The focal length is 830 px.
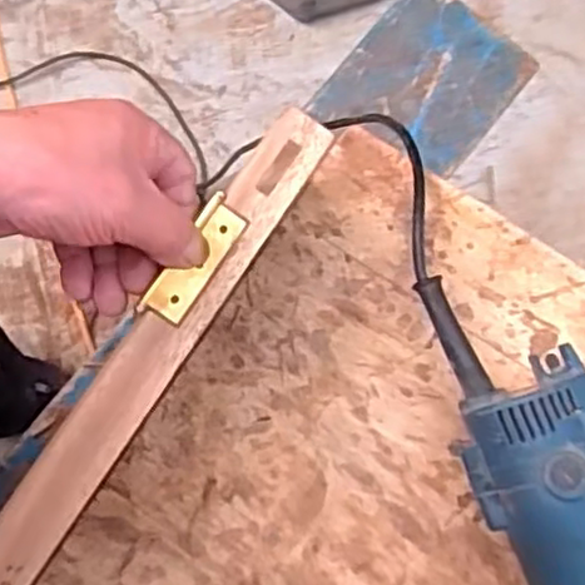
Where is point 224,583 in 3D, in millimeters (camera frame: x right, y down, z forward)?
(-39, 161, 483)

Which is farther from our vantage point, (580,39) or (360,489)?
(580,39)

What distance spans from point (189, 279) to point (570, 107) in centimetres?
105.0

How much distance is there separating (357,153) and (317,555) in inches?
9.32

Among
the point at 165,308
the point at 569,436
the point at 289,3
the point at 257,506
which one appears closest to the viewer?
the point at 165,308

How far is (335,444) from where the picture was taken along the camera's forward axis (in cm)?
49.7

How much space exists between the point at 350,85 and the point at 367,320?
32.0 centimetres

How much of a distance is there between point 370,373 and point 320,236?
0.286 feet

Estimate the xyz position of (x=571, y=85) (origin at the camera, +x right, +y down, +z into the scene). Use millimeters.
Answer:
(433, -322, 1294)

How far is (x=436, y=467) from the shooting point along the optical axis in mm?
498

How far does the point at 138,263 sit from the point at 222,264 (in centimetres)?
4.0

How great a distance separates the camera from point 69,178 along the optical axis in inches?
13.09

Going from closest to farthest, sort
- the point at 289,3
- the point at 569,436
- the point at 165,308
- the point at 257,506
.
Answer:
the point at 165,308
the point at 569,436
the point at 257,506
the point at 289,3

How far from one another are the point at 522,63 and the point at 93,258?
0.521 m

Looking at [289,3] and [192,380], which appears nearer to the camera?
[192,380]

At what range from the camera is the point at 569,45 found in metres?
1.307

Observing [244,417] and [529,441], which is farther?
[244,417]

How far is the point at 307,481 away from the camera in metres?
0.493

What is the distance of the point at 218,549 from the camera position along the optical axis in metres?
0.484

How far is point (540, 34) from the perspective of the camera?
1302 mm

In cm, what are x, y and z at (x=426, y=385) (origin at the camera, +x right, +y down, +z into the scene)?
(7.8, 5.3, 50.4)

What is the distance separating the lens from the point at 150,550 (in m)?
0.482

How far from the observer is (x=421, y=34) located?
761mm
